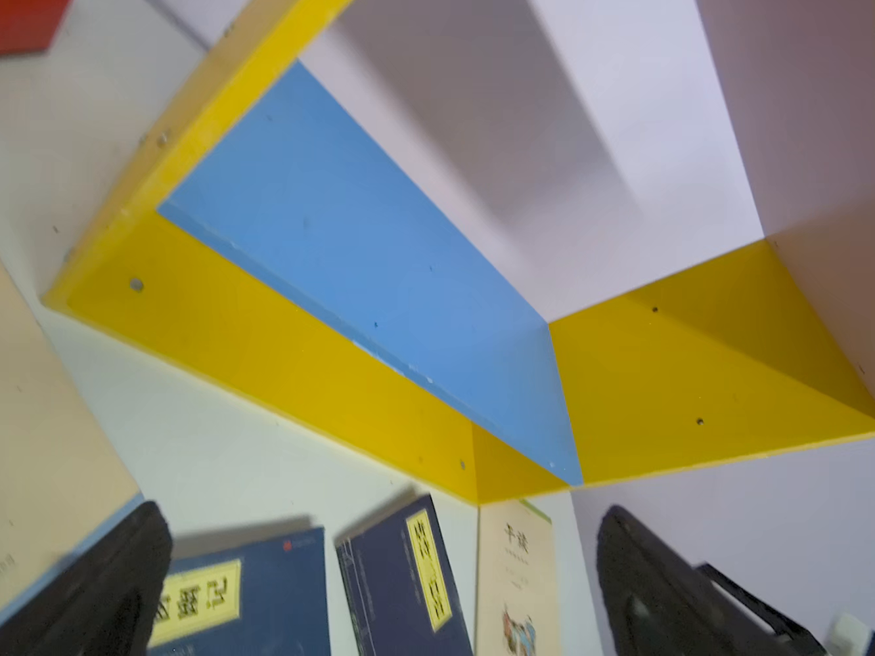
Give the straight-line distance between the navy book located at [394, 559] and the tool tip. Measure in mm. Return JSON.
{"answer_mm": 378}
